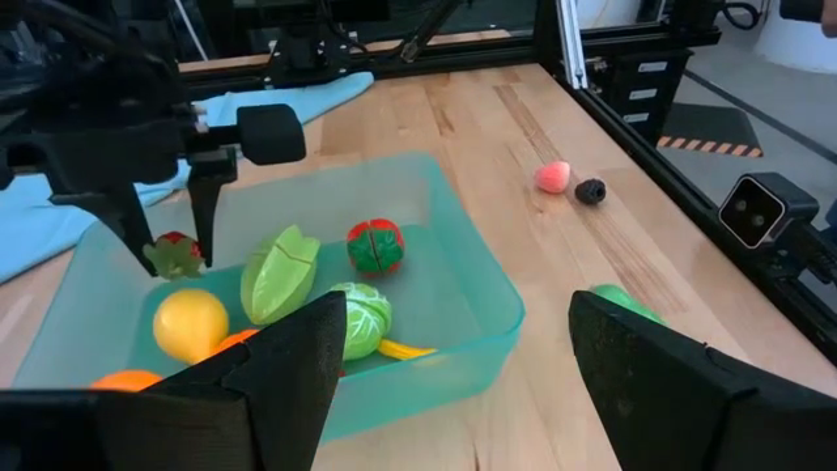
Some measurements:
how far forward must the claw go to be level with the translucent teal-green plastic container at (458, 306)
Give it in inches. 6.8
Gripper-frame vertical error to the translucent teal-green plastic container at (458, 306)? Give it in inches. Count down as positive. 3.7
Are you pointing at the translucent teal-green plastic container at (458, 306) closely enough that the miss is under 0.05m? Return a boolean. false
